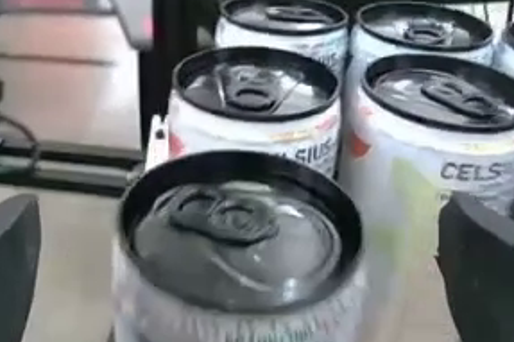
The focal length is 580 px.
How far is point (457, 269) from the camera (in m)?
0.097
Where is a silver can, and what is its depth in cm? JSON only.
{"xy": [439, 113], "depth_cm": 17.2}
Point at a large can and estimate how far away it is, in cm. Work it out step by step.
Position in the image: (237, 283)
Opposite edges: (113, 298), (360, 298)
Size in the image = 360 − 113 = 247 px
Real size ≈ 5.2 cm
Depth = focal length × real size / size in the image = 580 × 5.2 / 247 = 12.2 cm
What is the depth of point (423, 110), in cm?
17.3
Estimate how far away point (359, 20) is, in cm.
22.9
